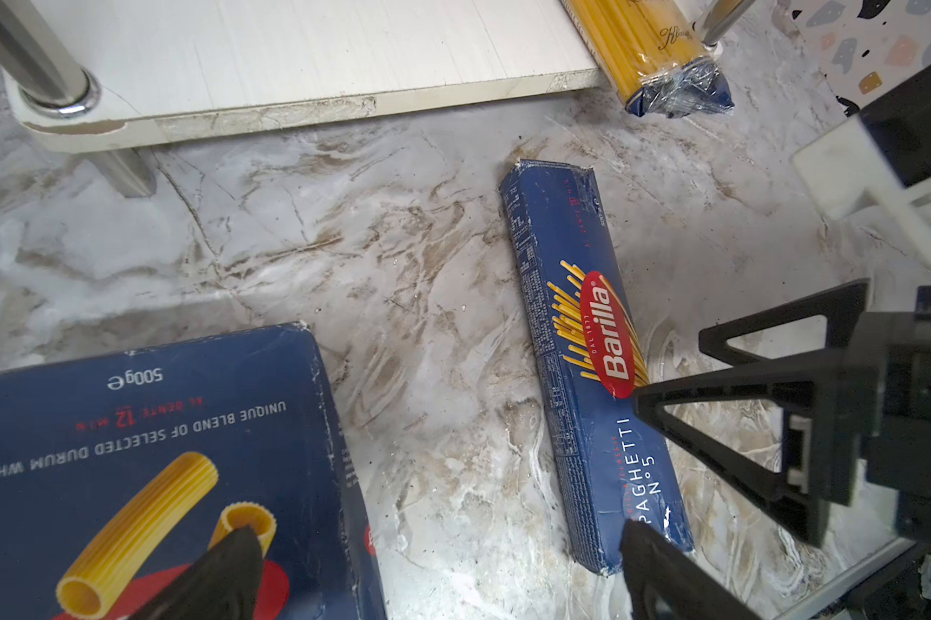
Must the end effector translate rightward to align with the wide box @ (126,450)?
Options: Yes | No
No

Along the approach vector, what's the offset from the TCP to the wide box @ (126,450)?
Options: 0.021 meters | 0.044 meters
0.044 meters

